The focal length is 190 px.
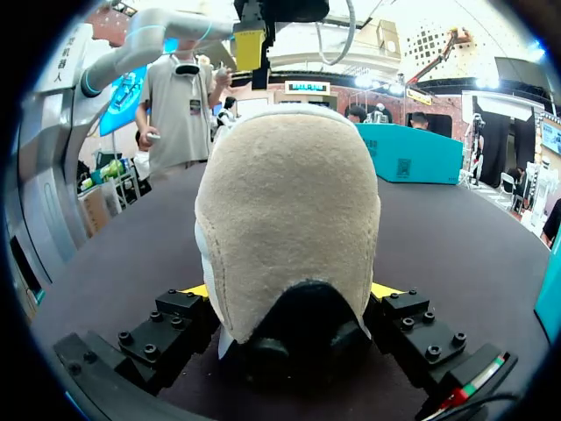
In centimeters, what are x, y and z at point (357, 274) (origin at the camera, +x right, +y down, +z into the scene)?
(2.4, 2.2, 6.5)

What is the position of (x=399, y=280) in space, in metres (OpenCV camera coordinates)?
(0.094, 0.057, 0.137)

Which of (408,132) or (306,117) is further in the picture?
(408,132)

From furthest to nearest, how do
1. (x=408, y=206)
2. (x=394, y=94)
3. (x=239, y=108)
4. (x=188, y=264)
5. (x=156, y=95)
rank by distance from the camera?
(x=239, y=108) > (x=394, y=94) > (x=156, y=95) > (x=408, y=206) > (x=188, y=264)

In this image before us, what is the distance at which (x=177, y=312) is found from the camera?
62mm

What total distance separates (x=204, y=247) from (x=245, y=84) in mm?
7880

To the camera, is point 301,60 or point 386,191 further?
point 301,60

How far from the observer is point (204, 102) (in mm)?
794

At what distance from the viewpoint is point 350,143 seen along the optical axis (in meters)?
0.062

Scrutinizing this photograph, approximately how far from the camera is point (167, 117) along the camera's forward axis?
658mm

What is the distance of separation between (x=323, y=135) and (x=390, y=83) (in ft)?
23.933

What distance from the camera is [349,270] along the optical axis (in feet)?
0.208

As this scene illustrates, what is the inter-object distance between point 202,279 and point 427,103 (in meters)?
7.234

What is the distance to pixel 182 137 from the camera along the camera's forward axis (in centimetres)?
75.0

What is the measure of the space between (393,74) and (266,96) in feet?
15.804

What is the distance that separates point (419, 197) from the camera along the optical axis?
12.15 inches

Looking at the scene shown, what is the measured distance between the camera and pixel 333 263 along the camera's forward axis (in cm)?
6.1

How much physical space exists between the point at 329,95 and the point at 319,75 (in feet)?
2.910

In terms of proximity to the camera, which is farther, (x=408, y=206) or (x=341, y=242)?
(x=408, y=206)

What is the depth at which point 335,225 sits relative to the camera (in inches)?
2.36

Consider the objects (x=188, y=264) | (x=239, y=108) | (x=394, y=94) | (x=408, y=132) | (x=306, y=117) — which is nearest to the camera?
(x=306, y=117)

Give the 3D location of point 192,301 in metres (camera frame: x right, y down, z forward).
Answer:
(-0.046, 0.039, 0.069)
